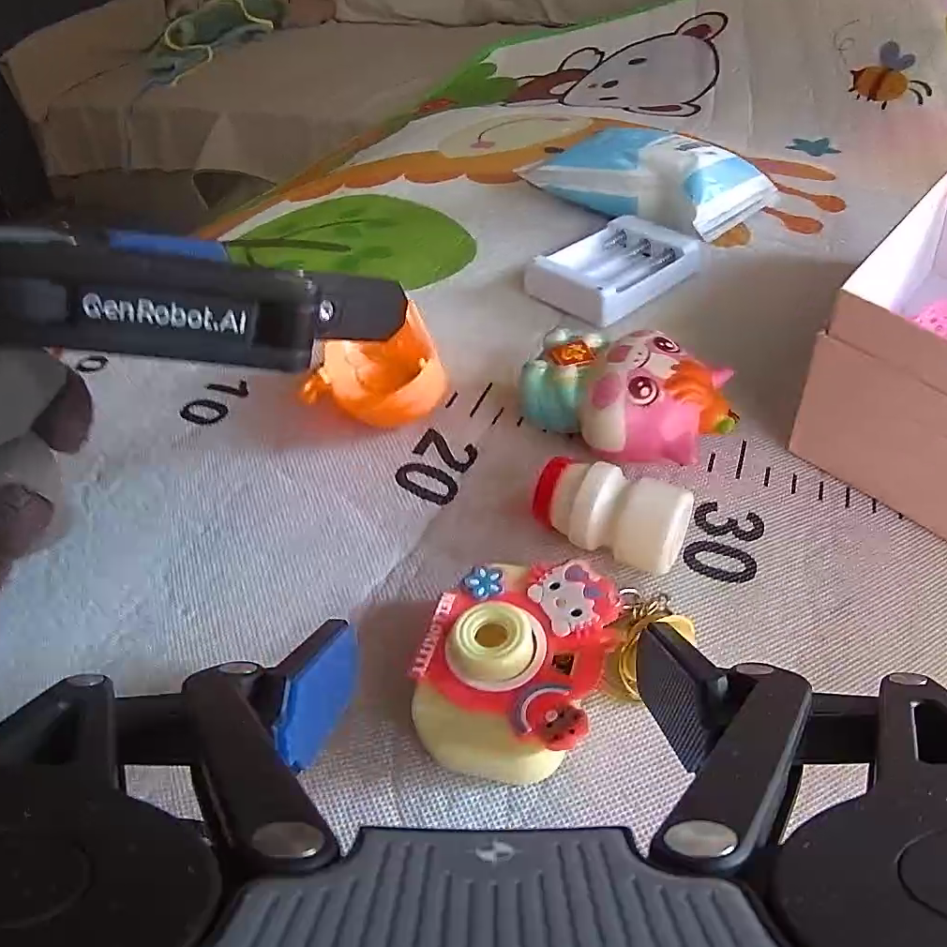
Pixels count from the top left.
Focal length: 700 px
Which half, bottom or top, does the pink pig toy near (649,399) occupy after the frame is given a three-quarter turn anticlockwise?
bottom

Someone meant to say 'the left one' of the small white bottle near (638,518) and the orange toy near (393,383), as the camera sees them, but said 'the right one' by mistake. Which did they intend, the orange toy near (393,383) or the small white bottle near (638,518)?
the orange toy

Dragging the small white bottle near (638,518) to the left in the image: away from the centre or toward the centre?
toward the centre

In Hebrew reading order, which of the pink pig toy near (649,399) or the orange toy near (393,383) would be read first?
the pink pig toy

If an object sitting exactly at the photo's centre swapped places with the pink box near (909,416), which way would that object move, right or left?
right

